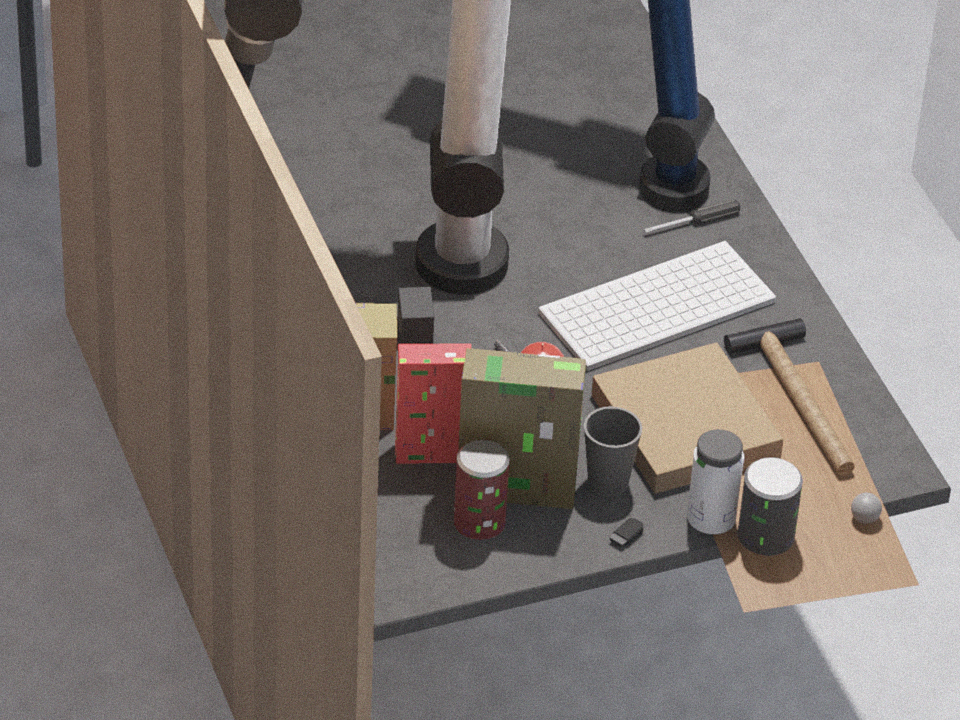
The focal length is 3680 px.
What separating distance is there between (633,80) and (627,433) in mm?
816

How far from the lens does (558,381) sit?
4.60 meters

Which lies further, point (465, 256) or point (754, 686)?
point (754, 686)

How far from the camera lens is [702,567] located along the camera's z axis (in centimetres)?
568.2

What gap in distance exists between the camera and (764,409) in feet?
16.04

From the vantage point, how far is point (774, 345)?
4943 mm

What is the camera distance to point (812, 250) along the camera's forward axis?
623.5 centimetres

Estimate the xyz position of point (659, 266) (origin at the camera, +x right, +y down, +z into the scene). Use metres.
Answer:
(0.247, -0.129, 5.068)

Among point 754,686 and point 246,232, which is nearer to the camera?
point 246,232

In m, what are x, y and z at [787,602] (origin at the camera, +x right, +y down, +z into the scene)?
(0.387, 0.305, 4.633)

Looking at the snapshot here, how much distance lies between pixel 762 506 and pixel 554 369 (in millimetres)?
314

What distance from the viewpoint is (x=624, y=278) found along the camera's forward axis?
16.559ft

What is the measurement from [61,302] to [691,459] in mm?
1637

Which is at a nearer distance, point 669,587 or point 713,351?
point 713,351

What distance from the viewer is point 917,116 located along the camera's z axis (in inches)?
256.27

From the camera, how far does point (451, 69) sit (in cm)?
481.5

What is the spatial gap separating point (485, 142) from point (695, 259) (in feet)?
1.24
